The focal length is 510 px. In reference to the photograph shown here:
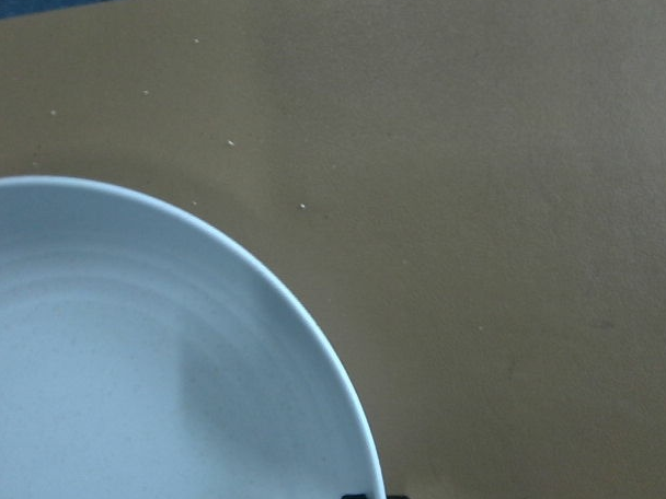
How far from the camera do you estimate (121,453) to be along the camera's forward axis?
0.177 m

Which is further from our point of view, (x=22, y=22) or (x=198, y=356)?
(x=22, y=22)

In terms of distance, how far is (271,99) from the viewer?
18.3 cm

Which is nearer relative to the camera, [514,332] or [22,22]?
[514,332]

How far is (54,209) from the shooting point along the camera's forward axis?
0.165 metres

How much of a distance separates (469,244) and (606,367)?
0.194ft

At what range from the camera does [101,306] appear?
0.584 feet

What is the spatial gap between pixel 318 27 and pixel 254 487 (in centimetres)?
16.2

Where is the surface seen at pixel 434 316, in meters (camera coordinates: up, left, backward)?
(-0.023, -0.034, -0.172)

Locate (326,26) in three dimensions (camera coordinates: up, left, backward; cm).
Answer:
(8.0, 0.2, -18.2)

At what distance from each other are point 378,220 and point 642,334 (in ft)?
0.307

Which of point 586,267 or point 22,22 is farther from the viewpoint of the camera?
point 22,22

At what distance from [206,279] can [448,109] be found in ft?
0.331

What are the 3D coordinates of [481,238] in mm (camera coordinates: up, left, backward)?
(4, -50, -172)

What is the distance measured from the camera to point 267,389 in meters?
0.169

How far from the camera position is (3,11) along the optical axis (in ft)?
0.650

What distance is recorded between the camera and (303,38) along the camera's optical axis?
18.3 centimetres

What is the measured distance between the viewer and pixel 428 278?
0.173 m

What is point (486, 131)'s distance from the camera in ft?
0.568

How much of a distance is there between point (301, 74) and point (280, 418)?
120mm

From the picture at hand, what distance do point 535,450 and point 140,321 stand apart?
5.53 inches
